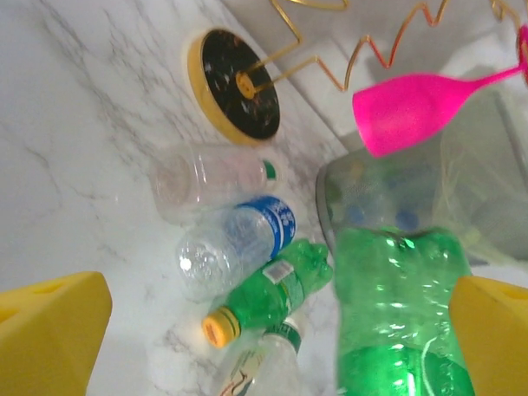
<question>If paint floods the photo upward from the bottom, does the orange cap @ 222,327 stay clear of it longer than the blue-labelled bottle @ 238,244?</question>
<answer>No</answer>
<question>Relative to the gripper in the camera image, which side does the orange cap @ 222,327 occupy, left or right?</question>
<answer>Left</answer>
